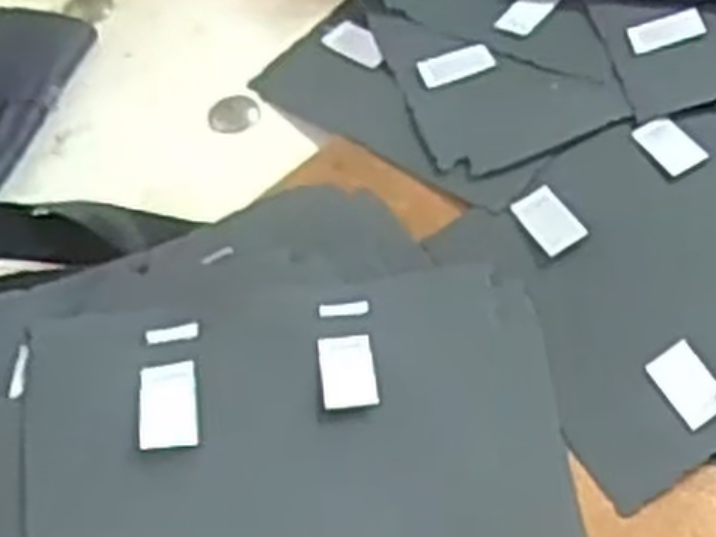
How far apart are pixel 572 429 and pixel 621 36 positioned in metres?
0.224

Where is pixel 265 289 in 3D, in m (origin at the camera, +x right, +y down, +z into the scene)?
(-0.035, 0.010, 0.499)

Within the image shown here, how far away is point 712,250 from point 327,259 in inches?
6.64

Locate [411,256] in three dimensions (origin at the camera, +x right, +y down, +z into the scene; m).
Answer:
(0.025, -0.005, 0.506)

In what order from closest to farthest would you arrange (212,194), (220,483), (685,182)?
(220,483) < (685,182) < (212,194)

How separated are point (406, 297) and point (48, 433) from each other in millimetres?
146

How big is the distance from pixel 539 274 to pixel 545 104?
0.102 metres

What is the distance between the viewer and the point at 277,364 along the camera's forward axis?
465 millimetres

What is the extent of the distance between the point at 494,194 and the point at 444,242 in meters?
0.034

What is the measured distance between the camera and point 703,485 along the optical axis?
0.417 m

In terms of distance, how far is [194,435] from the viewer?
45.5cm

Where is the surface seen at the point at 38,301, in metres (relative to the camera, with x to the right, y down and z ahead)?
(-0.123, 0.016, 0.506)

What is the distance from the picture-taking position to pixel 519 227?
50.2cm

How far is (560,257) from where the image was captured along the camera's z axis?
1.598ft

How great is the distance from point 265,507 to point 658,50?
0.293 meters

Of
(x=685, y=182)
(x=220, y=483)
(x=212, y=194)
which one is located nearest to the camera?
(x=220, y=483)

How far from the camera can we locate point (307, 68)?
60.8 centimetres

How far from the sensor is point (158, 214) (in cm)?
54.9

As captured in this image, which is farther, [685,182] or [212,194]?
[212,194]

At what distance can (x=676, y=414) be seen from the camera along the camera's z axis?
43.2 centimetres

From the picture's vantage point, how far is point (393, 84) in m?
0.583

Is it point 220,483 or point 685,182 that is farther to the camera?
point 685,182
